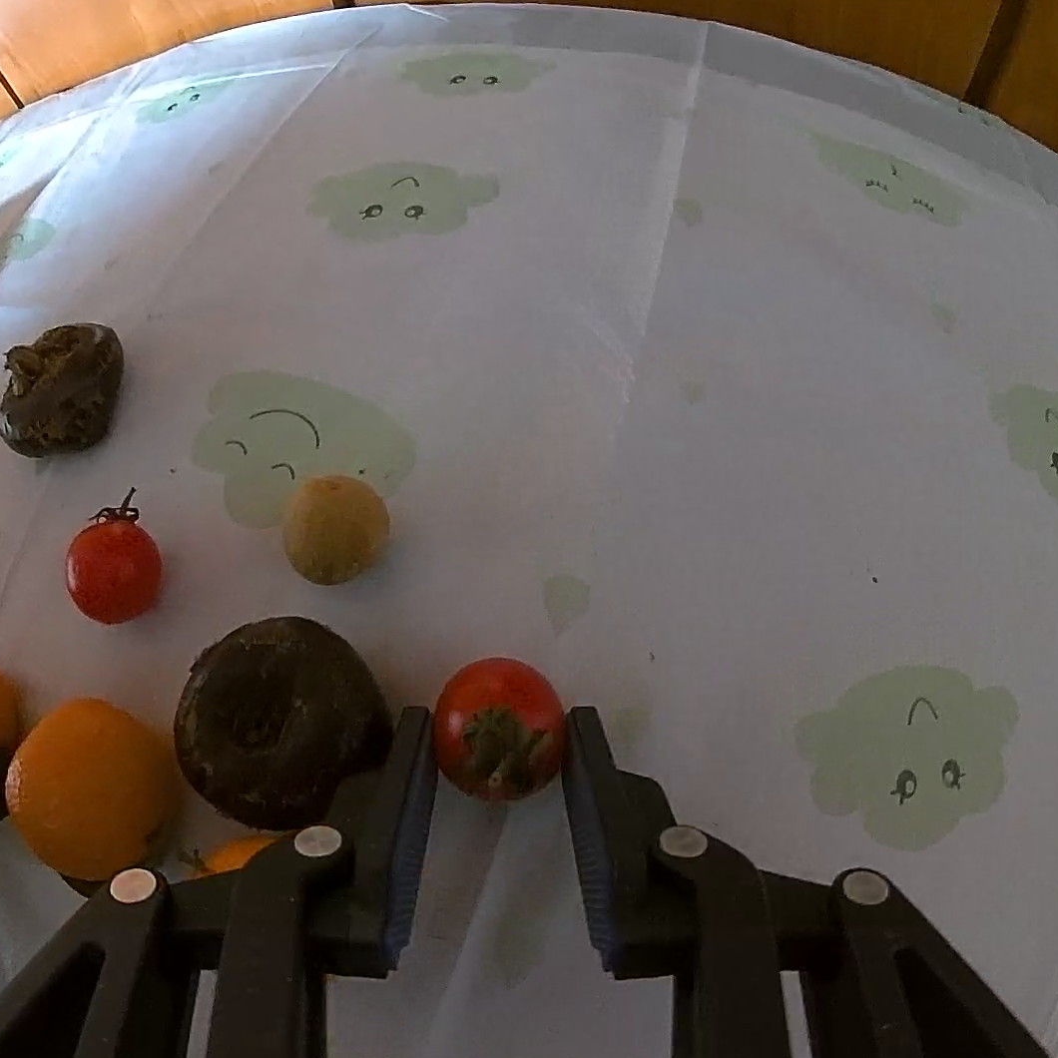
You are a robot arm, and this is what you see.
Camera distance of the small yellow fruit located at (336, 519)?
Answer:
125 mm
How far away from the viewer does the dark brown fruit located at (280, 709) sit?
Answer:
108 mm
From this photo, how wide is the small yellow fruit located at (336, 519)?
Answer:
24 mm
